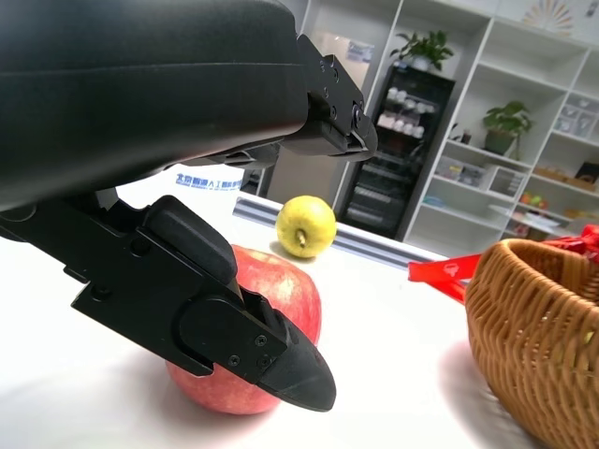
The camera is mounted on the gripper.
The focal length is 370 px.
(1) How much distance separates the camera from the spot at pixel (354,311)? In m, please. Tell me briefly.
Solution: 0.291m, roughly.
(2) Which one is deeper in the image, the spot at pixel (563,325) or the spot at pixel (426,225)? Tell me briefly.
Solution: It's the spot at pixel (426,225).
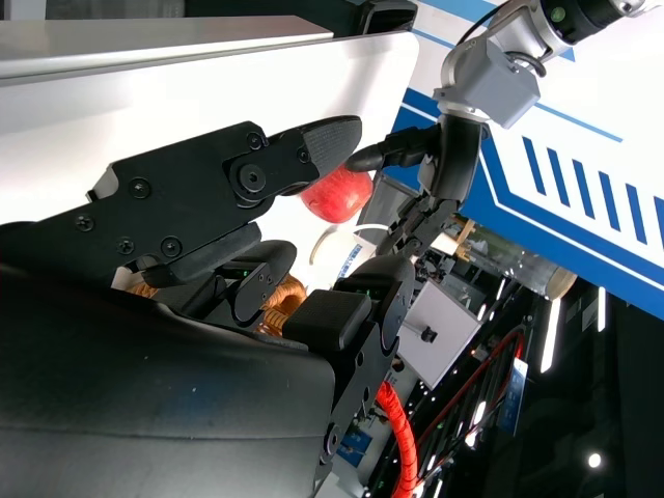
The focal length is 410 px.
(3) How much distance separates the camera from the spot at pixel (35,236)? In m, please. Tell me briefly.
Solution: 0.065m, roughly.
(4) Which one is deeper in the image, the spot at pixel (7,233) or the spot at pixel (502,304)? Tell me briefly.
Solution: It's the spot at pixel (502,304).
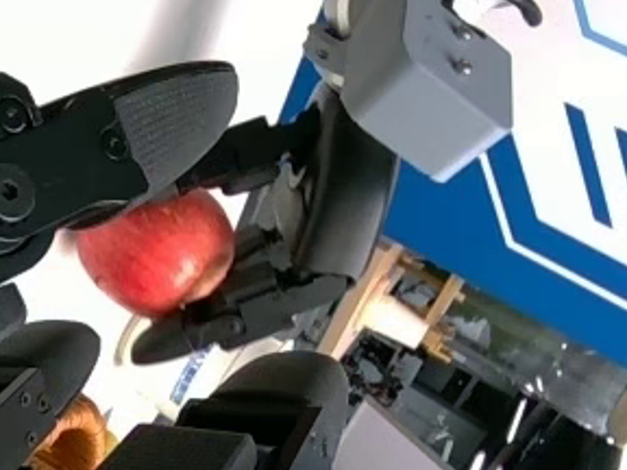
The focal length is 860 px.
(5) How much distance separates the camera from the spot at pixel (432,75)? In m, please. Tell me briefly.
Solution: 0.288m, roughly.
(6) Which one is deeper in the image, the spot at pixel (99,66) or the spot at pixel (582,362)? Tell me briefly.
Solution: It's the spot at pixel (582,362).
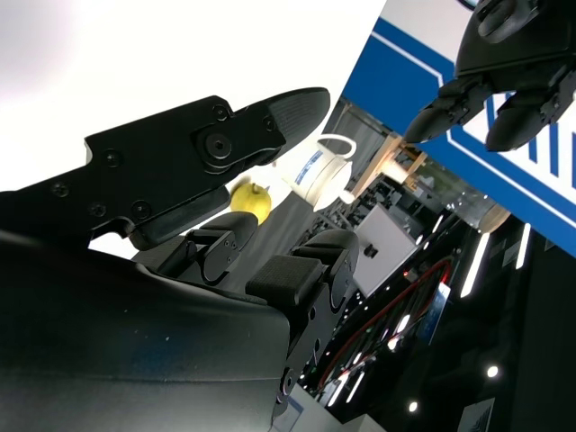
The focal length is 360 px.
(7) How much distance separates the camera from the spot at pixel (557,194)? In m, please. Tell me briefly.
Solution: 0.971m, roughly.
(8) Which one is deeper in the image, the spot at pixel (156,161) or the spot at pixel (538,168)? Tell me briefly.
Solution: It's the spot at pixel (538,168).
